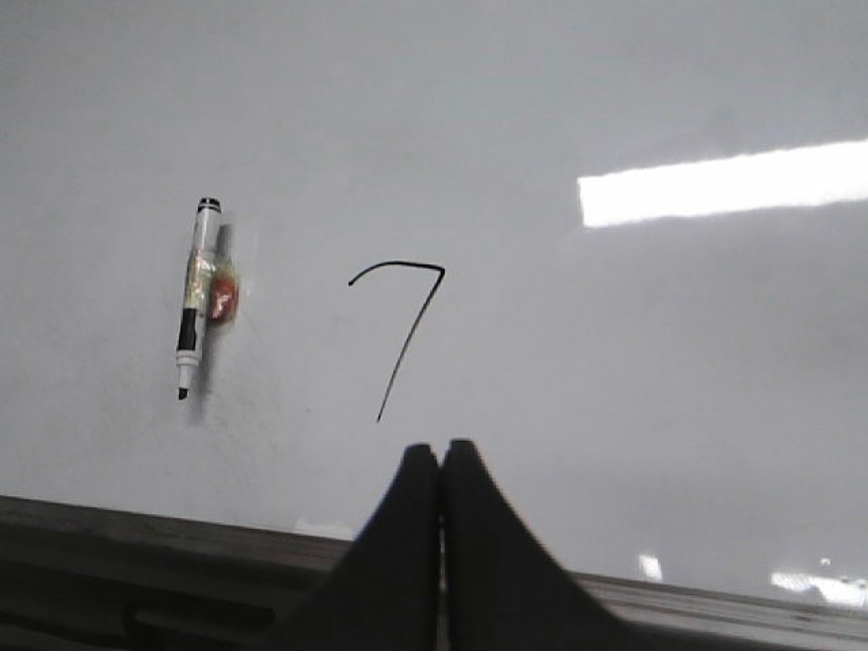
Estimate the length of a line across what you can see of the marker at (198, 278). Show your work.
Actual size ≈ 13.5 cm
Opposite edges: (182, 399), (210, 198)
Apparent size = √((210 − 182)² + (399 − 198)²) = 203 px
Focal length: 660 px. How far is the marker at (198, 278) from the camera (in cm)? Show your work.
Distance = focal length × actual size / apparent size = 660 × 13.5 / 203 = 43.9 cm
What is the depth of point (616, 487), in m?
0.311
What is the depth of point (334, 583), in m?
0.073
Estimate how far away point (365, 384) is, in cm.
38.2
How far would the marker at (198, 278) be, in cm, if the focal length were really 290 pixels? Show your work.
Distance = focal length × actual size / apparent size = 290 × 13.5 / 203 = 19.3 cm
